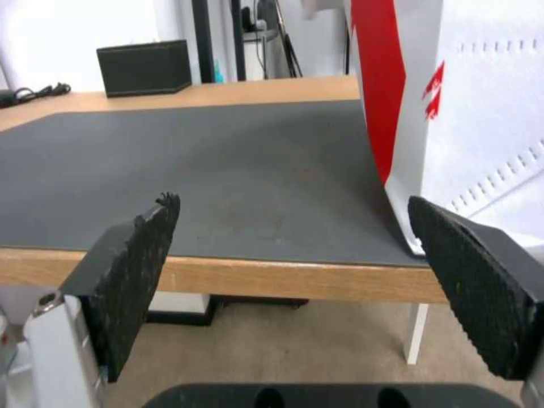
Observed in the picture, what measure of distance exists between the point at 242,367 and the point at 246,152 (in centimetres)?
85.9

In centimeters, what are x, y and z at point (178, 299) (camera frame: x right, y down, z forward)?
(-41.1, 30.6, 119.0)

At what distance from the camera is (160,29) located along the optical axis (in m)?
0.829

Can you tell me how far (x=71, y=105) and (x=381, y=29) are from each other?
81.8 centimetres

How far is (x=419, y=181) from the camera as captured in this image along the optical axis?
0.189 m

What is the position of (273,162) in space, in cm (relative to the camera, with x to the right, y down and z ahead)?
(0.0, -4.0, 35.1)

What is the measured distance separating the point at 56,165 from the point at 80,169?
49mm

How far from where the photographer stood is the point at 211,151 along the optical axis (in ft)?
1.302

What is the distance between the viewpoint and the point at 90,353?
0.072 meters

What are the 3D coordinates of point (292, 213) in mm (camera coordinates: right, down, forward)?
(17, 6, 261)

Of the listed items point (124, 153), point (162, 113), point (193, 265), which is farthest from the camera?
point (162, 113)

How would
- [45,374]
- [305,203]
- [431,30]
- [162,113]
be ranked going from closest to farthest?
[45,374] → [431,30] → [305,203] → [162,113]

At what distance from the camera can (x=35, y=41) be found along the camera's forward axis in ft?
2.795

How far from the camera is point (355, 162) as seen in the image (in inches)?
13.28

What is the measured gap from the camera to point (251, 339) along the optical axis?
1147mm

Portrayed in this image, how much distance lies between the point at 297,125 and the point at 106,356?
0.415m

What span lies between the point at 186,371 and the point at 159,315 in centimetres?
25.9

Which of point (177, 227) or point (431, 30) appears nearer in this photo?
point (431, 30)

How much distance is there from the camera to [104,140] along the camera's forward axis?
0.470m

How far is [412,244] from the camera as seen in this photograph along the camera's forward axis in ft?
0.661

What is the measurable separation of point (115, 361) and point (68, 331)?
18mm

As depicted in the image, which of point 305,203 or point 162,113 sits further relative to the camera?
point 162,113

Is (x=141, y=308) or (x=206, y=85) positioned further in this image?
(x=206, y=85)
